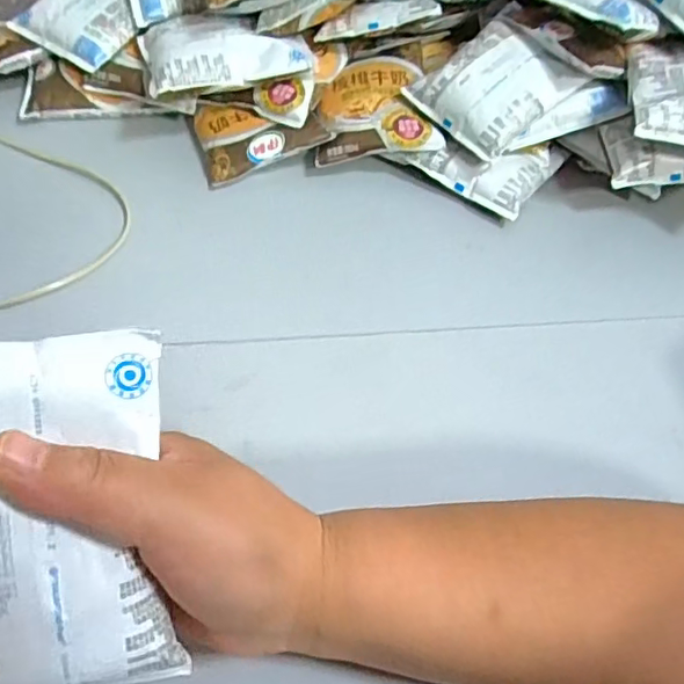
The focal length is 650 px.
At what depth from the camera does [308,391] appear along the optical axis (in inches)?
14.73

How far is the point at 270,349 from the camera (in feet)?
1.29

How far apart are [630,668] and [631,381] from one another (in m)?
0.21

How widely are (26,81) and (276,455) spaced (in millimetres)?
410

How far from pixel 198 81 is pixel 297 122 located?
0.08 meters

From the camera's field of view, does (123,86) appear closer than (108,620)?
No

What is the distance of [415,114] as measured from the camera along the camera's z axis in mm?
507

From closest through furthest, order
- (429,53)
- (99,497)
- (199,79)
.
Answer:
(99,497) → (199,79) → (429,53)

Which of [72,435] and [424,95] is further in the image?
[424,95]

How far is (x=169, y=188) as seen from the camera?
1.682 ft

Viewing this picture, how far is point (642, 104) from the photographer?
0.45m

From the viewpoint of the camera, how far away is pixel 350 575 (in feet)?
0.77

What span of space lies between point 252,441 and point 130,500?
0.477ft

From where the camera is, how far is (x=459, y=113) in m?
0.49

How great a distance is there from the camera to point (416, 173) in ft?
1.66

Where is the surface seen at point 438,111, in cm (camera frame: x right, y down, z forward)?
(7.4, -17.6, 49.7)

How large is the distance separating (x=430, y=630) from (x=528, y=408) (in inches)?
7.01

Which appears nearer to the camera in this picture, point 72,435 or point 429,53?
point 72,435

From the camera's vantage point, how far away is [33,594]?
0.686 feet

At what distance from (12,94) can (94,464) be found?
457 mm

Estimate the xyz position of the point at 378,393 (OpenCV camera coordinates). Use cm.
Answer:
(2.1, 3.0, 37.5)

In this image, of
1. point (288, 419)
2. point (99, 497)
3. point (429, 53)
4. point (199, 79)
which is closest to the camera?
point (99, 497)

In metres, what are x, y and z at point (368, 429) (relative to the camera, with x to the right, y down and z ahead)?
(0.015, 0.049, 0.361)
